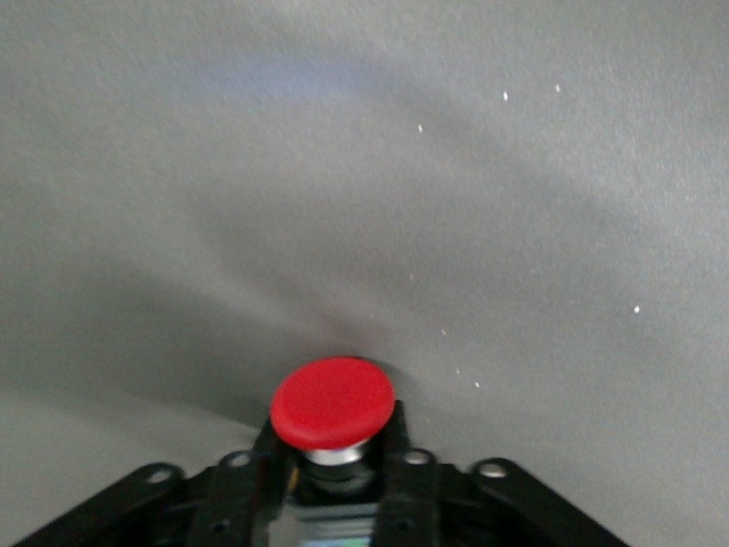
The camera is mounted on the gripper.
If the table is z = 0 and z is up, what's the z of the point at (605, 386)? ~0.0cm
